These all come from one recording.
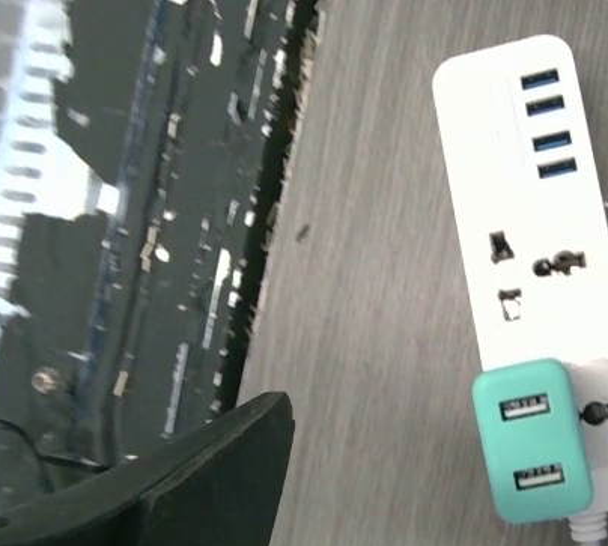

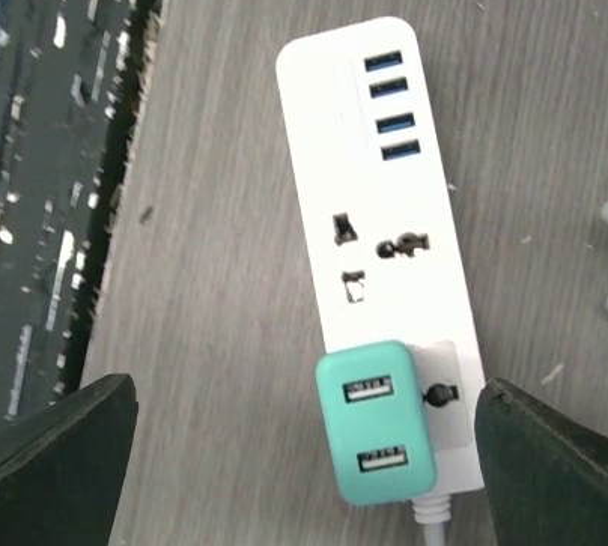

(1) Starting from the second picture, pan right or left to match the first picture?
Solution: left
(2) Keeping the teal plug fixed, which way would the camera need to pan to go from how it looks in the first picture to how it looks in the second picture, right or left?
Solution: right
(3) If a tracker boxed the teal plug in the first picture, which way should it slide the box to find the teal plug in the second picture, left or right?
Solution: left
